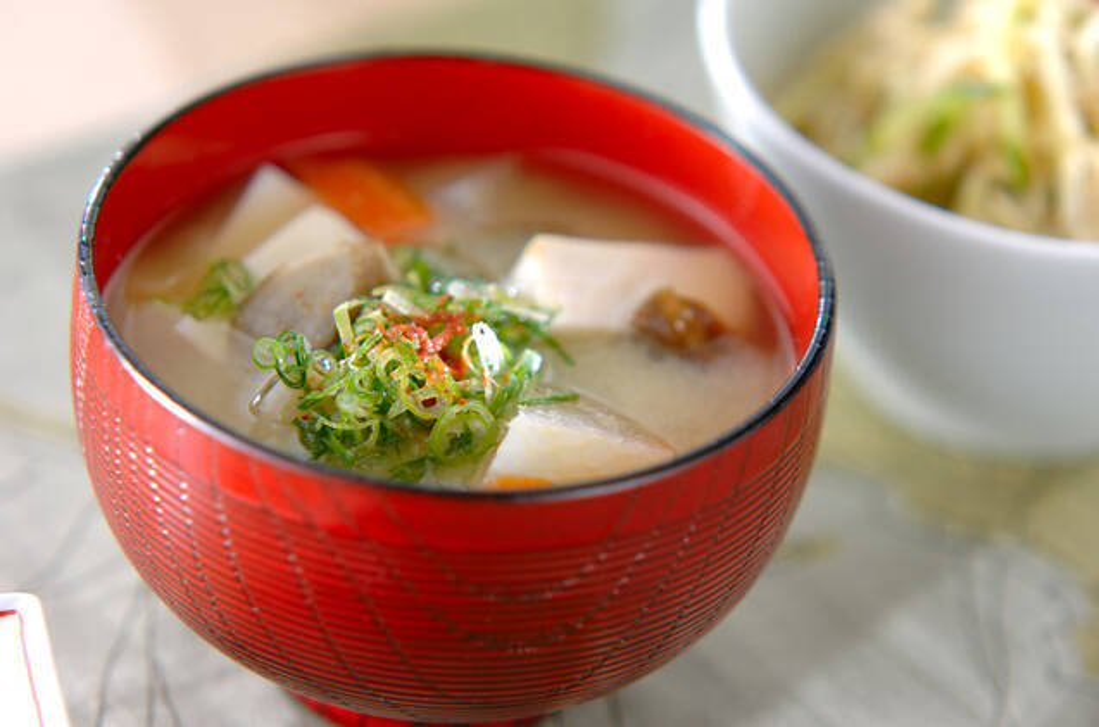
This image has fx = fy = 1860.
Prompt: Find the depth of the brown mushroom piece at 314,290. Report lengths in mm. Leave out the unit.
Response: 300

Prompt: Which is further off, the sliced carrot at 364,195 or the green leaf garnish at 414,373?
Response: sliced carrot

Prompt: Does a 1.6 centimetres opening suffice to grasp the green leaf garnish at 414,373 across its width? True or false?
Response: false

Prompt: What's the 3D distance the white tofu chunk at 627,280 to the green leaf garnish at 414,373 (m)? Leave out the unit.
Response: 0.057

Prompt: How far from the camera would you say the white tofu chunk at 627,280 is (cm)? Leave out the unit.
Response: 32.1

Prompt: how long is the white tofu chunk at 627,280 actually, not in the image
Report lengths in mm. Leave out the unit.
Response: 42

